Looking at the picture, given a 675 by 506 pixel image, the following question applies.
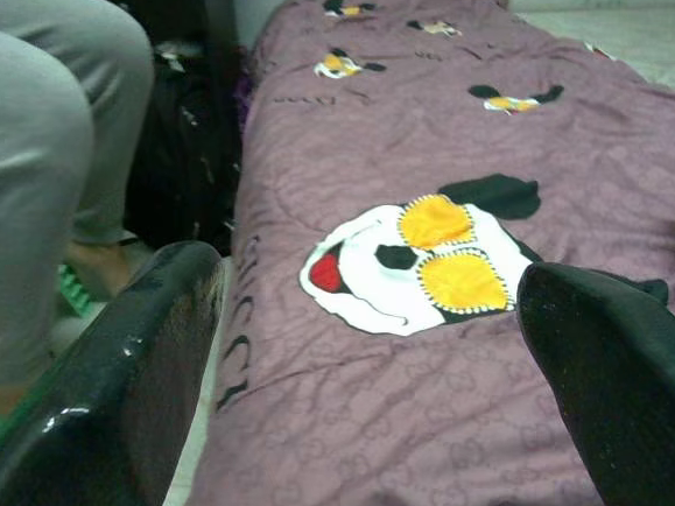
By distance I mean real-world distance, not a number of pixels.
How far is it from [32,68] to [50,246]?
7.68 inches

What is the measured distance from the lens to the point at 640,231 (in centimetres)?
40.9

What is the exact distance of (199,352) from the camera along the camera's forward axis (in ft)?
0.293

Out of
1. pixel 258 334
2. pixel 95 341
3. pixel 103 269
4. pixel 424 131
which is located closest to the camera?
pixel 95 341

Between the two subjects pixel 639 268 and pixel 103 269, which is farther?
pixel 103 269

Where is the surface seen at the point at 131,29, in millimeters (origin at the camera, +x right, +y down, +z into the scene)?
(-301, -326, 687)

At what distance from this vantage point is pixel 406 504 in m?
0.217

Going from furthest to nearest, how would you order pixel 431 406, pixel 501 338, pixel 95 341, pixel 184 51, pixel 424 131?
1. pixel 184 51
2. pixel 424 131
3. pixel 501 338
4. pixel 431 406
5. pixel 95 341

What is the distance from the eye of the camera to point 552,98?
0.717 m

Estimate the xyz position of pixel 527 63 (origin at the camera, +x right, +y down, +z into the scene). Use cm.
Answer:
(34.9, -34.9, 86.0)

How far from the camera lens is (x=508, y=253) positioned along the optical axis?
395mm

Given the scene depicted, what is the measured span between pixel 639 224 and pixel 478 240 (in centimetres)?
14.9

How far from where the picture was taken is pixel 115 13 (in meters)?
0.676

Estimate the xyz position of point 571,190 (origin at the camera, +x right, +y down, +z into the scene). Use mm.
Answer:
(238, -64, 477)

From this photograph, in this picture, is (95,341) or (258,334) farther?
(258,334)

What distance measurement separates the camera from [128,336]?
0.064 metres

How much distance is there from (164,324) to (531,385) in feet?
0.803

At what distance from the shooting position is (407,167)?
21.40 inches

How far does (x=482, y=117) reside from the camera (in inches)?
26.22

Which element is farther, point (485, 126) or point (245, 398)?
point (485, 126)

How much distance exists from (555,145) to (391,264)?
0.321m

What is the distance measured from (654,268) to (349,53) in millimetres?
738

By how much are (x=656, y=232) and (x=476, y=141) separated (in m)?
0.246
